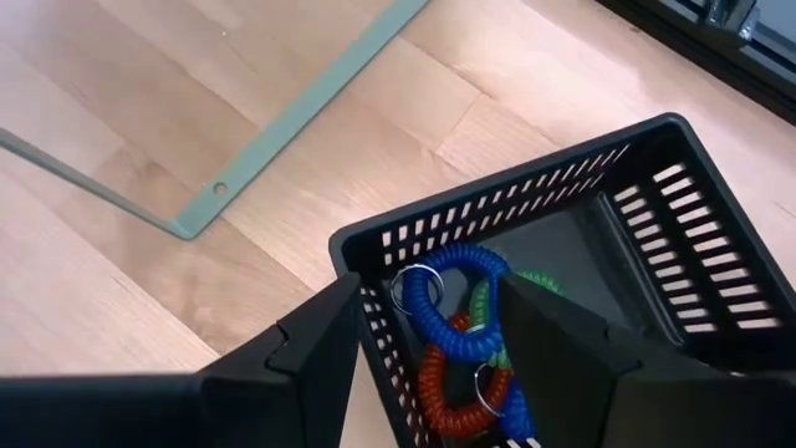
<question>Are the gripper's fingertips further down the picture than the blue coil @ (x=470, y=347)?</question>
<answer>No.</answer>
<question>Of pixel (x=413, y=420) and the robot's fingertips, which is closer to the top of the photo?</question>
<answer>The robot's fingertips.</answer>
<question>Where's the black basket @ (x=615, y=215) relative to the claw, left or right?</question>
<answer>Right.</answer>
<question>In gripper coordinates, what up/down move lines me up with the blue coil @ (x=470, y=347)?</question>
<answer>0.046 m down.</answer>
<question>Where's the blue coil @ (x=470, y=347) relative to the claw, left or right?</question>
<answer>Right.</answer>
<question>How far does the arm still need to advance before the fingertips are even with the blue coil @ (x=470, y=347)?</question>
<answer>0.035 m.</answer>
